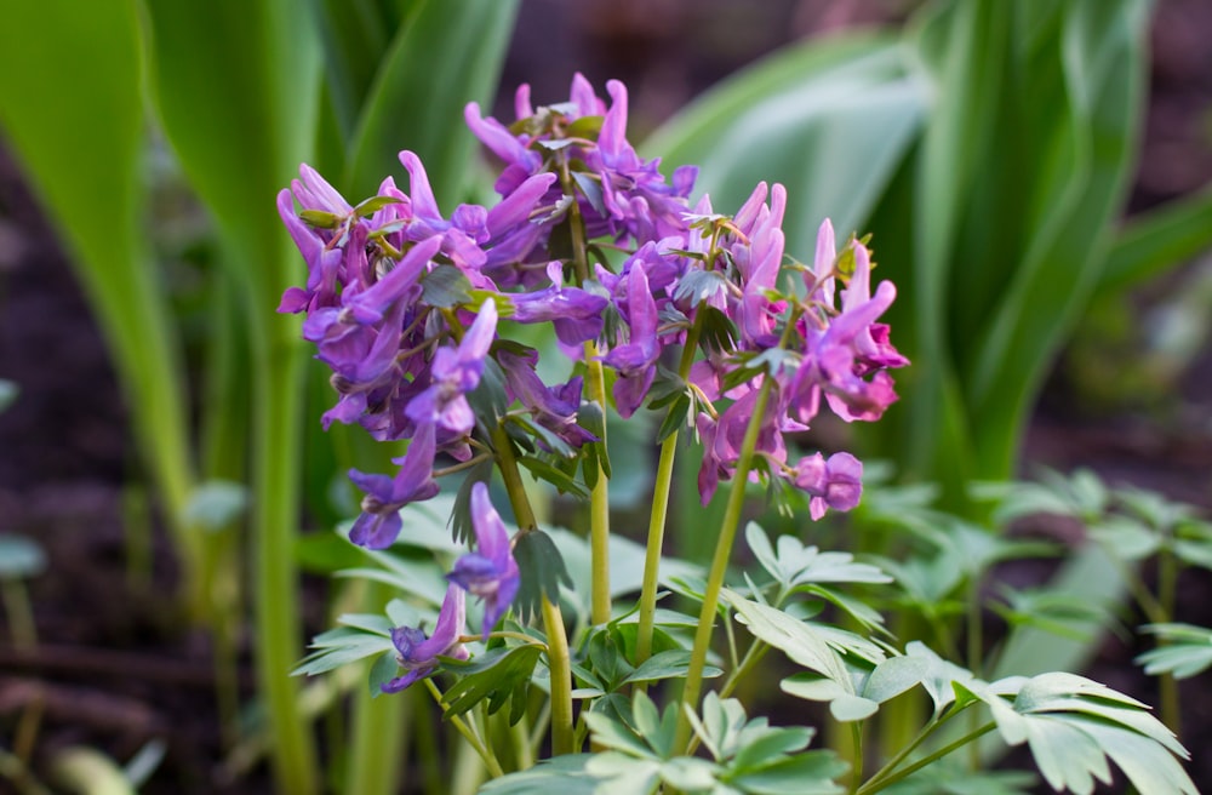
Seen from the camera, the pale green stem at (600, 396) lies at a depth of 9.3 in.
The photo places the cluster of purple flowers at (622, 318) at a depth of 9.0 in.
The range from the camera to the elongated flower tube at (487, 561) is 8.1 in.
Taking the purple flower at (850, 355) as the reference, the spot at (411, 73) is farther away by 4.6 in.
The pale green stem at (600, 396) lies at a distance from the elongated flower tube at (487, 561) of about 1.5 in.
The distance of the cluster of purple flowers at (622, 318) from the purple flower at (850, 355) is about 1.4 in.
